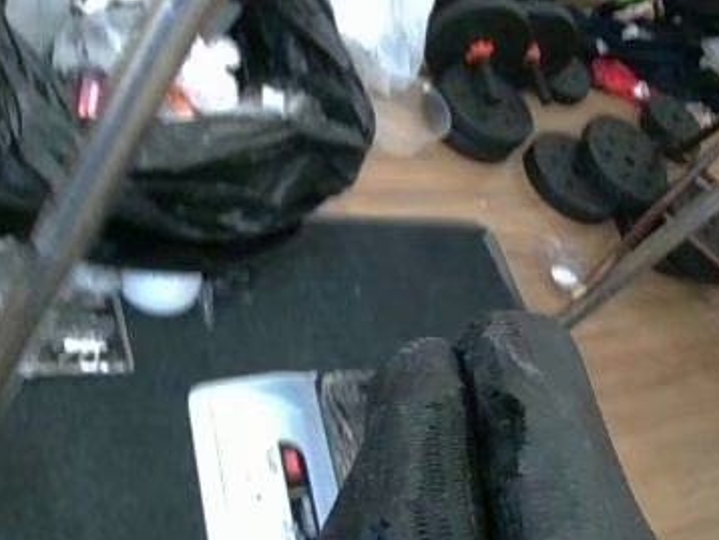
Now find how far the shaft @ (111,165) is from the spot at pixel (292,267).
0.740 meters

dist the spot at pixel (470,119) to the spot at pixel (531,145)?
0.153 meters

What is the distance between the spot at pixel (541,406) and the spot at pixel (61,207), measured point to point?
0.301 meters

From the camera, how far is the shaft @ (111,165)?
0.321 meters

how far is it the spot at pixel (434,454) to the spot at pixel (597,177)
1.435 meters

